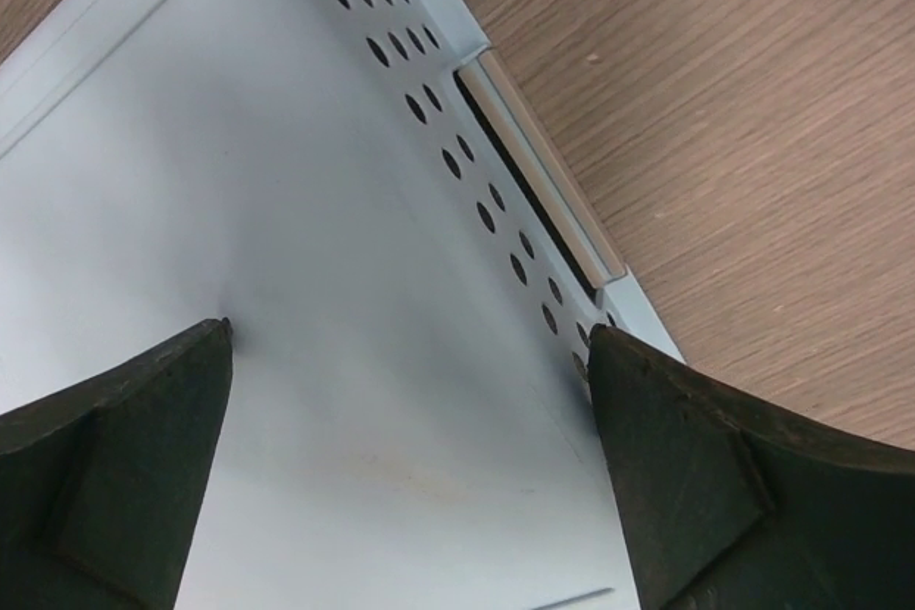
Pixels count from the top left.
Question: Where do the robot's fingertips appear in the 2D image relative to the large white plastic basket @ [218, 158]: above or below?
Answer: Below

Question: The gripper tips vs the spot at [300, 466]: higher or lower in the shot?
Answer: Higher

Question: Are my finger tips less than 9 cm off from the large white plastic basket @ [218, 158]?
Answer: Yes

